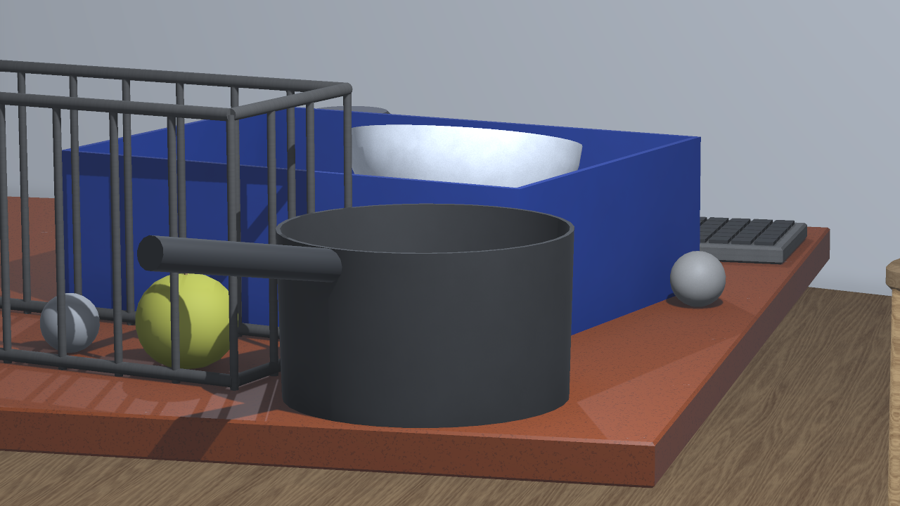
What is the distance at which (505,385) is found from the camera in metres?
2.15

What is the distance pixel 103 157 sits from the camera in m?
2.51

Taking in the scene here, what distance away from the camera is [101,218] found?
8.279ft

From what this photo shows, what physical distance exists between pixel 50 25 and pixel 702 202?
1611mm

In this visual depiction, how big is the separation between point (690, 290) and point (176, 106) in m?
0.48

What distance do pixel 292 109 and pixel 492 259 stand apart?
1.006 ft

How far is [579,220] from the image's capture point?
242.5 cm

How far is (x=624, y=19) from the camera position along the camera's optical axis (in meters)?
6.27

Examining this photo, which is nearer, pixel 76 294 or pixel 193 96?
pixel 76 294

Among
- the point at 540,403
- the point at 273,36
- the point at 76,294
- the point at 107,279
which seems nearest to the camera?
the point at 540,403

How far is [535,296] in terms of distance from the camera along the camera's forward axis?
2.15 m

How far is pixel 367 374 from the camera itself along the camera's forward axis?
84.08 inches

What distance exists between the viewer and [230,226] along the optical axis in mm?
2228

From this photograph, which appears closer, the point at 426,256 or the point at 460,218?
the point at 426,256

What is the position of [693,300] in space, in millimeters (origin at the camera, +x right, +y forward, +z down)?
(186, 2520, 36)

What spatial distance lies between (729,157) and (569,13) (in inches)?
17.01

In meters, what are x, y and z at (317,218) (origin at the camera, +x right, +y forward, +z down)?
(-0.091, 2.272, -0.023)
